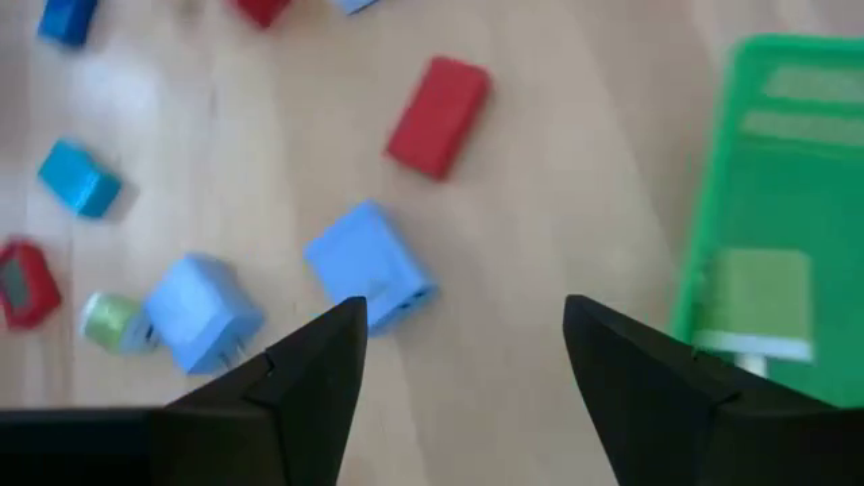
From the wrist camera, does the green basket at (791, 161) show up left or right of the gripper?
Going by the photo, right.
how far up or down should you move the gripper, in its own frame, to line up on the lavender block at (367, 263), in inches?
It's 1.3 inches down.
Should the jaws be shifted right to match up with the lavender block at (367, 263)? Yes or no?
No.
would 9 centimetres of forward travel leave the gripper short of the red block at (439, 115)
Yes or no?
Yes.
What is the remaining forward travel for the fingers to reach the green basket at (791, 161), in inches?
Still 3.9 inches.
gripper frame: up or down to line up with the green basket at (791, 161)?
The gripper should go up.
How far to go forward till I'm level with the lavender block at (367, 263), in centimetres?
About 10.5 centimetres along the axis.
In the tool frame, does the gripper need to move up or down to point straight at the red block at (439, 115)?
You'd move up.
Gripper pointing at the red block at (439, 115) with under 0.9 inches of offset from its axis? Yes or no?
No.
